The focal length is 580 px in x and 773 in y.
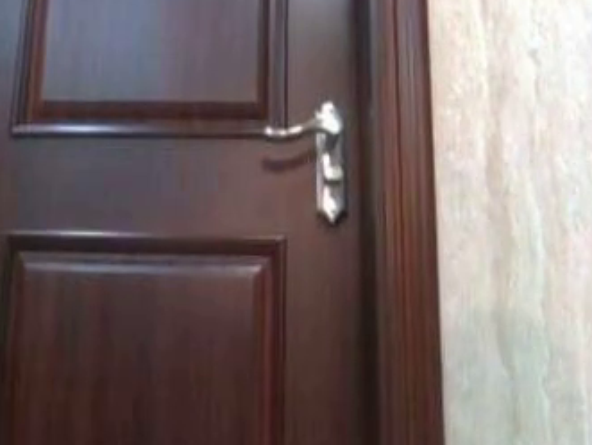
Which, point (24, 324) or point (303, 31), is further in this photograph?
point (303, 31)

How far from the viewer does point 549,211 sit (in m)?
0.834

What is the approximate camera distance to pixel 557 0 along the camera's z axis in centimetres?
90.7

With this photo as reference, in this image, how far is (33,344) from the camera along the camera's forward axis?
2.684ft

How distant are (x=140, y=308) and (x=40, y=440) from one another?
21.0 centimetres

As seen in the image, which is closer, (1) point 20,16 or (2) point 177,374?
(2) point 177,374

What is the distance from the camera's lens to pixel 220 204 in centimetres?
89.4

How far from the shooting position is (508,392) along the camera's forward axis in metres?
0.773

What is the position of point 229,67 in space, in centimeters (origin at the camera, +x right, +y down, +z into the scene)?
(-11.2, -18.8, 95.1)

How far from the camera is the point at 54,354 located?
0.818 m

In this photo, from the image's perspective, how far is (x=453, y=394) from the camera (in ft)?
2.515

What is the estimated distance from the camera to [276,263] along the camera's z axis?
2.895ft

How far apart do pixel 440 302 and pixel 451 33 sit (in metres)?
0.295

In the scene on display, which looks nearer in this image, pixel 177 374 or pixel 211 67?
pixel 177 374

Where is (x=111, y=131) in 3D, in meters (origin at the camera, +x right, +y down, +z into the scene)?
(-0.298, -0.110, 0.905)

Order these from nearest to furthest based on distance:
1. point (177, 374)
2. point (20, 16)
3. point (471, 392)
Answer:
point (471, 392), point (177, 374), point (20, 16)

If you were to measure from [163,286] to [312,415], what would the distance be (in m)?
0.263

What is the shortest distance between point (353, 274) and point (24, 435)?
52.4cm

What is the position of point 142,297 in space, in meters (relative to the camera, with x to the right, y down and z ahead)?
(-0.236, 0.086, 0.852)

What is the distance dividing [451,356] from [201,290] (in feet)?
1.165

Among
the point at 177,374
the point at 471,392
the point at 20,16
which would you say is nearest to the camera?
the point at 471,392

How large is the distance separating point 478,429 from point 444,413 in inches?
1.70

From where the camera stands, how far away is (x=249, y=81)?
948 mm
